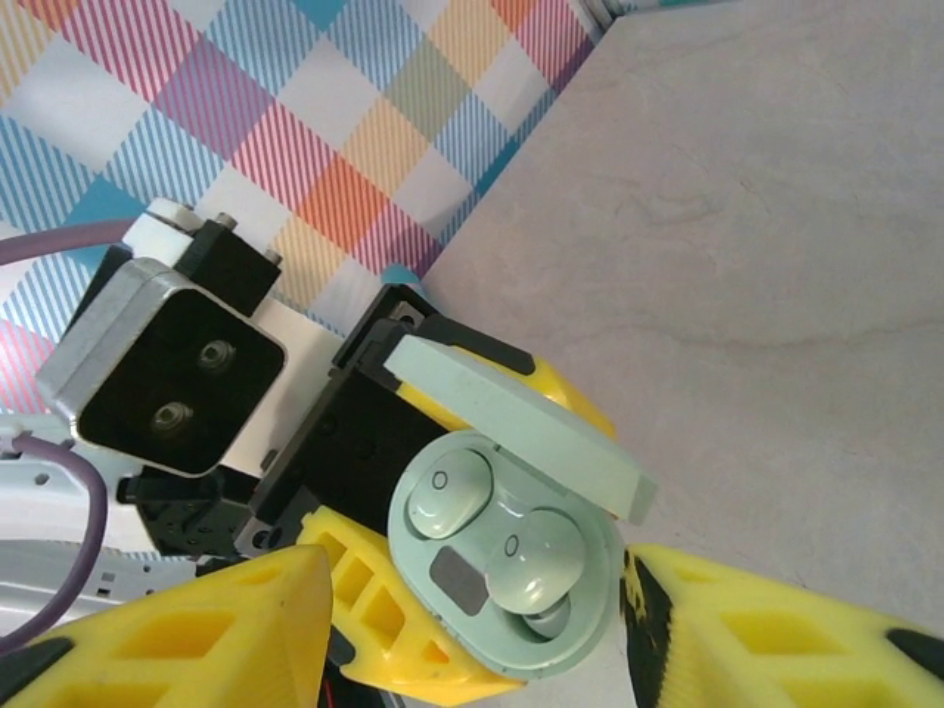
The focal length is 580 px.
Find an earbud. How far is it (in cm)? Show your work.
Pixel: (536, 567)
Opposite edges: (500, 607), (573, 523)
Span in pixels = sqrt((573 - 500)^2 + (607 - 523)^2) = 111 px
Actual span ≈ 2.0 cm
Depth = focal length * actual span / span in pixels = 580 * 2.0 / 111 = 10.5 cm
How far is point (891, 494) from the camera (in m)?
0.306
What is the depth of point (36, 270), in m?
0.576
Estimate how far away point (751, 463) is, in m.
0.361
